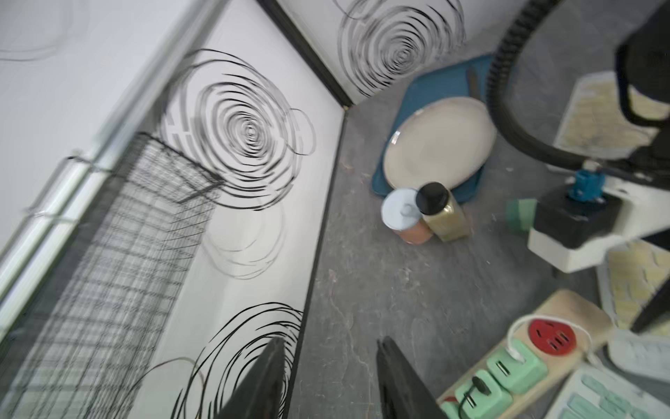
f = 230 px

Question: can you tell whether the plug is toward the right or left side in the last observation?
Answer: right

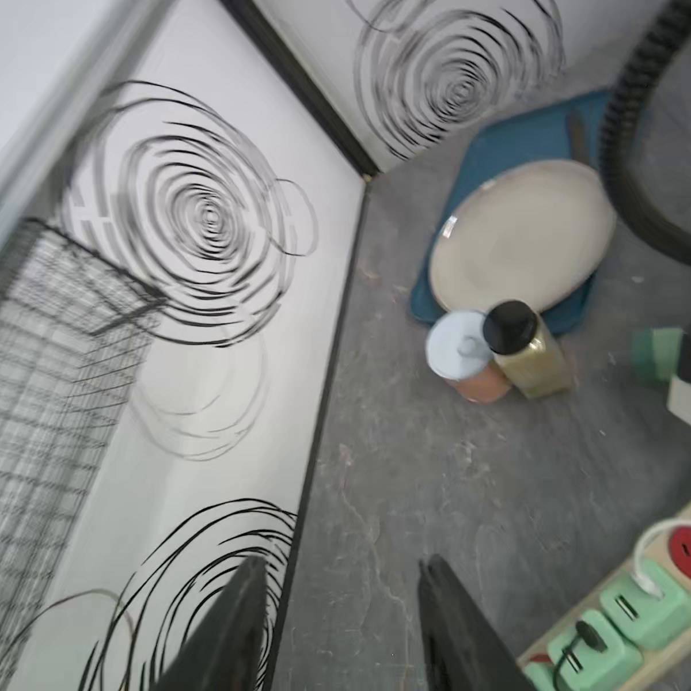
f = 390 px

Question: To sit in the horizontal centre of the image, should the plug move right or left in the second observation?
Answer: left

